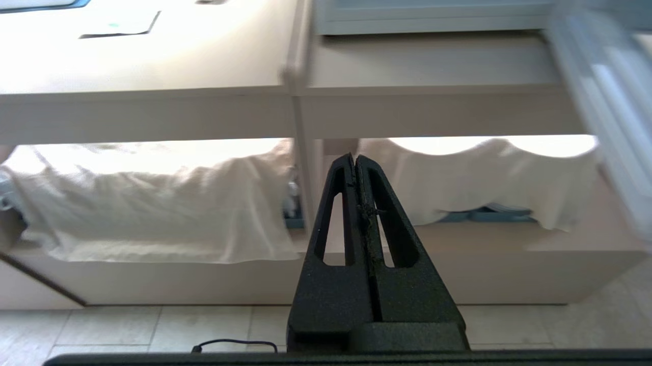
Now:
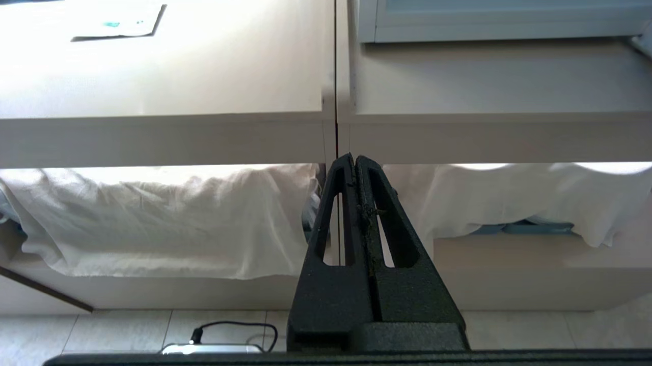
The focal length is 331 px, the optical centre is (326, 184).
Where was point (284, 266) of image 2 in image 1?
[265, 251]
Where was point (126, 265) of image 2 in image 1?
[118, 251]
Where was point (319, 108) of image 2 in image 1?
[278, 82]
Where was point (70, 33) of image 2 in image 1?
[77, 31]
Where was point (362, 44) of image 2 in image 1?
[320, 38]
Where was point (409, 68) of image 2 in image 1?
[357, 55]
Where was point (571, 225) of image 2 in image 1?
[530, 212]
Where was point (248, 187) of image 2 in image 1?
[232, 174]
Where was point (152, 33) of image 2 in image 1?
[147, 32]
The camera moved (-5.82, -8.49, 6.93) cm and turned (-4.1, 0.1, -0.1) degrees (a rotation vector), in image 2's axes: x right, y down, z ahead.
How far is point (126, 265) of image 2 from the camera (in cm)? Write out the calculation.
Match in image 1: (118, 251)
Lens distortion: small
Without the rotation = (118, 251) rotated by (4.1, -0.1, 0.1) degrees = (120, 226)
Parallax in y = 226 - 265 = -39 px
Pixels from centre = 226 - 184 = 42 px
Depth = (focal length * move down - pixels from centre * move ahead) / parallax = (331 * (-8.49) - 42 * 6.93) / (-39) = (-2810.19 - 291.06) / (-39) = -3101.25 / (-39) = 79.5 cm
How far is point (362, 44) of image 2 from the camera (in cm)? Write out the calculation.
Match in image 1: (320, 38)
Lens distortion: small
Without the rotation = (320, 38) rotated by (4.1, -0.1, 0.1) degrees = (319, 9)
Parallax in x = 319 - 362 = -43 px
Pixels from centre = 319 - 326 = -7 px
Depth = (focal length * move right - pixels from centre * move ahead) / parallax = (331 * (-5.82) - (-7) * 6.93) / (-43) = (-1926.42 - (-48.51)) / (-43) = -1877.91 / (-43) = 43.7 cm
